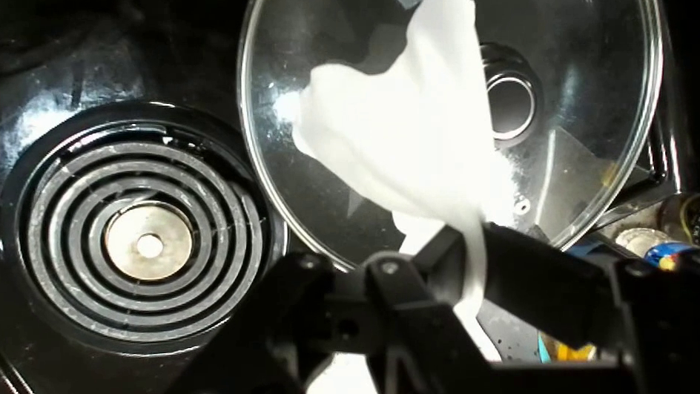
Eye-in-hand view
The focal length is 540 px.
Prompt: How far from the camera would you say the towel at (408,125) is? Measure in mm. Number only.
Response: 157

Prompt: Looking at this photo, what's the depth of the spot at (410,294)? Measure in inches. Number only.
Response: 4.3

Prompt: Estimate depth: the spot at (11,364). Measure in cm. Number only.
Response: 39.5

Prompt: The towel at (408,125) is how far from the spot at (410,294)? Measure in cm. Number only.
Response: 6.3

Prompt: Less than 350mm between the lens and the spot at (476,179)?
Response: Yes

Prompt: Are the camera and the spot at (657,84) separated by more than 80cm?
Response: No

